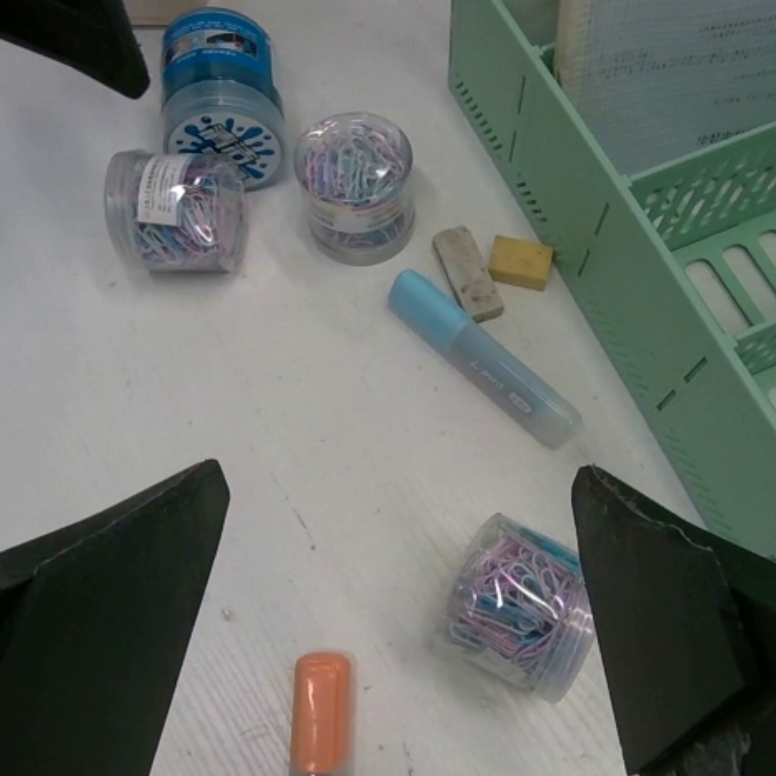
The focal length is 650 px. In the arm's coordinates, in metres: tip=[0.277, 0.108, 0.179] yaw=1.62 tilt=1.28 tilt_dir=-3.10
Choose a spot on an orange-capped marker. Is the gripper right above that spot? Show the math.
Orange-capped marker: pixel (322, 711)
Going straight down, the gripper lands at: (403, 581)
Error right in the picture ≈ -0.032 m
Error up in the picture ≈ -0.055 m
Picture right, in the arm's axes = (cos(yaw), sin(yaw)) = (cos(1.62), sin(1.62)) = (-0.049, 0.999)
Picture up, in the arm's axes = (-sin(yaw), cos(yaw)) = (-0.999, -0.049)
Move = error right · picture right + error up · picture up = -0.032 · (-0.049, 0.999) + (-0.055) · (-0.999, -0.049) = (0.057, -0.029) m
Goal = tip + move = (0.277, 0.108) + (0.057, -0.029) = (0.334, 0.079) m
Length of the move = √(0.057² + (-0.029)²) = 0.064 m
Lined up (within 0.02 m)? 0.064 ≥ 0.02, so no
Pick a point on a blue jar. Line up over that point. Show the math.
Blue jar: pixel (222, 107)
Going straight down, the gripper lands at: (403, 581)
Error right in the picture ≈ -0.094 m
Error up in the picture ≈ 0.221 m
Picture right, in the arm's axes = (cos(yaw), sin(yaw)) = (cos(1.62), sin(1.62)) = (-0.049, 0.999)
Picture up, in the arm's axes = (-sin(yaw), cos(yaw)) = (-0.999, -0.049)
Move = error right · picture right + error up · picture up = -0.094 · (-0.049, 0.999) + 0.221 · (-0.999, -0.049) = (-0.216, -0.105) m
Goal = tip + move = (0.277, 0.108) + (-0.216, -0.105) = (0.061, 0.003) m
Length of the move = √((-0.216)² + (-0.105)²) = 0.240 m
Lined up before the move (within 0.02 m)? 0.240 ≥ 0.02, so no
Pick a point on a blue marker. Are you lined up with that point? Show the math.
Blue marker: pixel (418, 303)
Going straight down, the gripper lands at: (403, 581)
Error right in the picture ≈ 0.006 m
Error up in the picture ≈ 0.134 m
Picture right, in the arm's axes = (cos(yaw), sin(yaw)) = (cos(1.62), sin(1.62)) = (-0.049, 0.999)
Picture up, in the arm's axes = (-sin(yaw), cos(yaw)) = (-0.999, -0.049)
Move = error right · picture right + error up · picture up = 0.006 · (-0.049, 0.999) + 0.134 · (-0.999, -0.049) = (-0.134, -0.001) m
Goal = tip + move = (0.277, 0.108) + (-0.134, -0.001) = (0.143, 0.107) m
Length of the move = √((-0.134)² + (-0.001)²) = 0.134 m
Lined up (within 0.02 m)? 0.134 ≥ 0.02, so no
